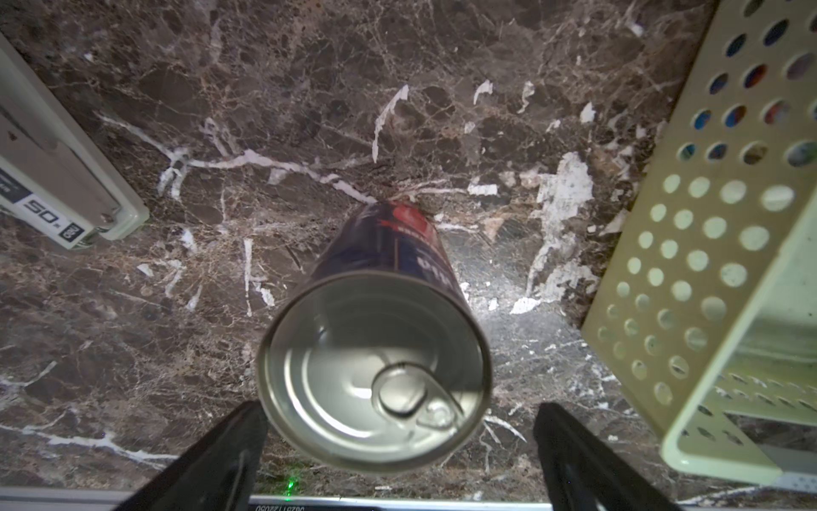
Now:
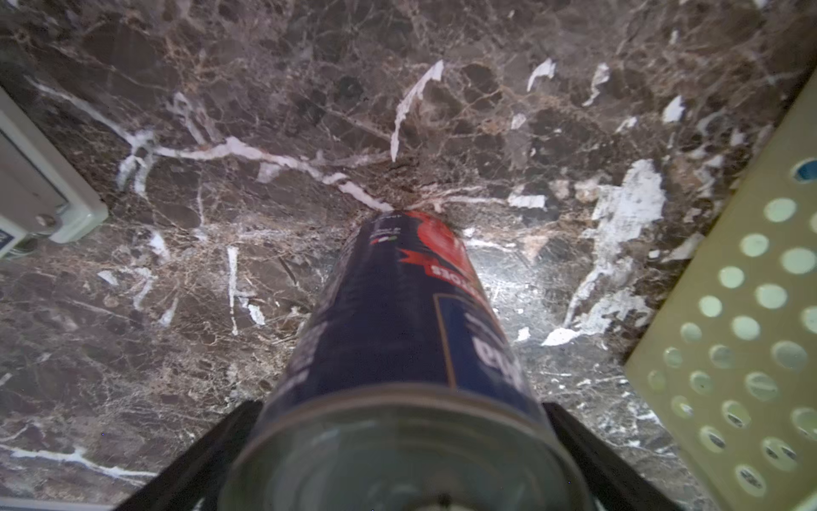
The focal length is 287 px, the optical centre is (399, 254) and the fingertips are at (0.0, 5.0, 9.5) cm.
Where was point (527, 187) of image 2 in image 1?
[481, 178]
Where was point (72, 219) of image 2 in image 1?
[123, 218]
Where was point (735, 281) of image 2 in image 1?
[648, 242]
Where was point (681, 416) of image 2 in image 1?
[619, 358]
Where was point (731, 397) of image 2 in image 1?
[649, 332]
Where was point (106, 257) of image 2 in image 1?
[145, 252]
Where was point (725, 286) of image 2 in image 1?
[642, 248]
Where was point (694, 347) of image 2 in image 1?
[626, 300]
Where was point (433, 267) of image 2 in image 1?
[399, 227]
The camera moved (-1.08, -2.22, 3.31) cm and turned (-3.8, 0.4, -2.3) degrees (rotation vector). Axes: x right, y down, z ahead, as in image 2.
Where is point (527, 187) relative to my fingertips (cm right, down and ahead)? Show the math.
Match in image 1: (481, 178)
Lens distortion: small
Without the rotation = (481, 178) rotated by (3.8, -0.4, 2.3) degrees = (484, 161)
Disparity in x = 484 - 527 = -43 px
Pixels from centre = 484 - 399 = 85 px
Depth = (focal length * move right - pixels from centre * move ahead) / disparity = (287 * (-1.08) - 85 * 3.31) / (-43) = (-309.96 - 281.35) / (-43) = -591.31 / (-43) = 13.8 cm
Right of the camera ~ 6.1 cm
Down from the camera ~ -3.0 cm
Offset = (right, down, depth) - fingertips = (6.1, -3.0, 13.8) - (0.0, 5.0, 9.5) = (6.1, -8.0, 4.3) cm
If I closed now, would that point be between the fingertips? no
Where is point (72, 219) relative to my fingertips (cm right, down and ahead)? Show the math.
Match in image 1: (123, 218)
Lens distortion: small
Without the rotation = (123, 218) rotated by (3.8, -0.4, 2.3) degrees = (118, 187)
Disparity in x = 118 - 72 = 46 px
Pixels from centre = 118 - 399 = -281 px
Depth = (focal length * move right - pixels from centre * move ahead) / disparity = (287 * (-1.08) - (-281) * 3.31) / 46 = (-309.96 - (-930.11)) / 46 = 620.15 / 46 = 13.5 cm
Right of the camera = (x - centre x) * depth / focal length = (72 - 399) * 13.5 / 287 = -15.4 cm
Down from the camera = (y - centre y) * depth / focal length = (219 - 254) * 13.5 / 287 = -1.6 cm
Offset = (right, down, depth) - fingertips = (-15.4, -1.6, 13.5) - (0.0, 5.0, 9.5) = (-15.4, -6.6, 4.0) cm
If I closed now, would that point be between the fingertips? no
